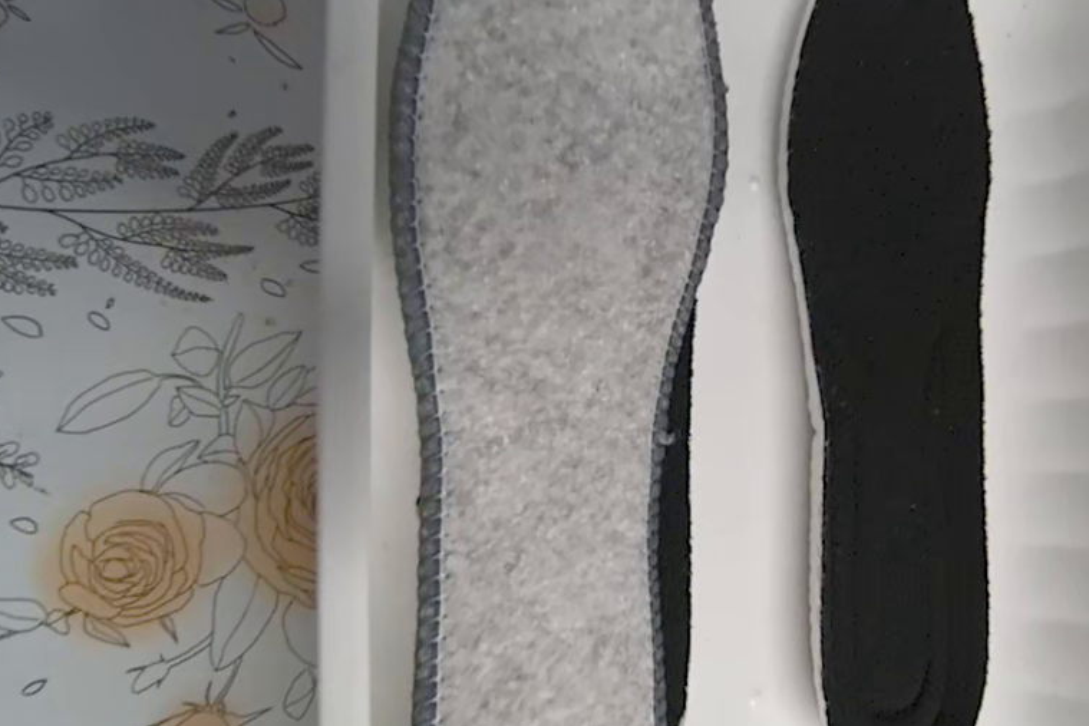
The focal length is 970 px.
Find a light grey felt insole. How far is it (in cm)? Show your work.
Position in the image: (554, 383)
Endpoints: (416, 396), (690, 396)
Apparent size = 690 - 416 = 274 px
Actual size ≈ 6.6 cm
Depth = focal length × actual size / apparent size = 970 × 6.6 / 274 = 23.4 cm
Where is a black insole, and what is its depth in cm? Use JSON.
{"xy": [897, 353], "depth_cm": 27.6}
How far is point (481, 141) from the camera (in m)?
0.22
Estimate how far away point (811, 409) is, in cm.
26.3
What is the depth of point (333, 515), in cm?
14.7
